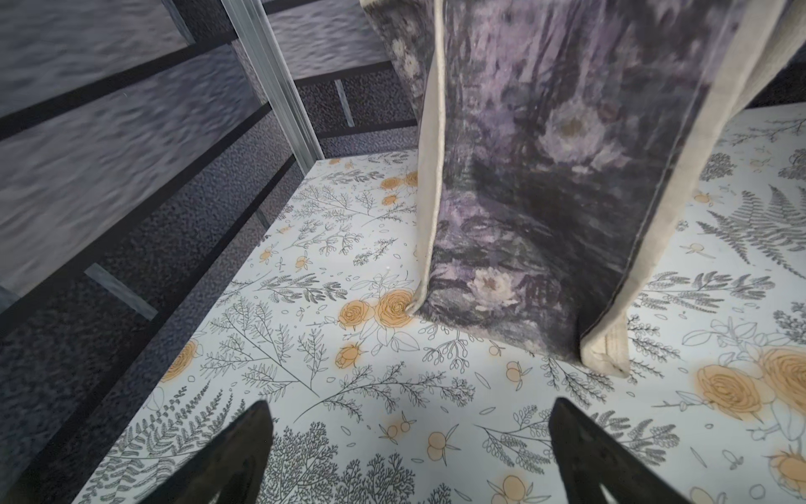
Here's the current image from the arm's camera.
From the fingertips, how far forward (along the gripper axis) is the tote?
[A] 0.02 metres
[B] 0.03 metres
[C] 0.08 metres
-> [C]
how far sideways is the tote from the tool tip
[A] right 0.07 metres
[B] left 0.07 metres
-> [A]
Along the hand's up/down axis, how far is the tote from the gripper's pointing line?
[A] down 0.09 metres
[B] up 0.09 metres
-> [B]
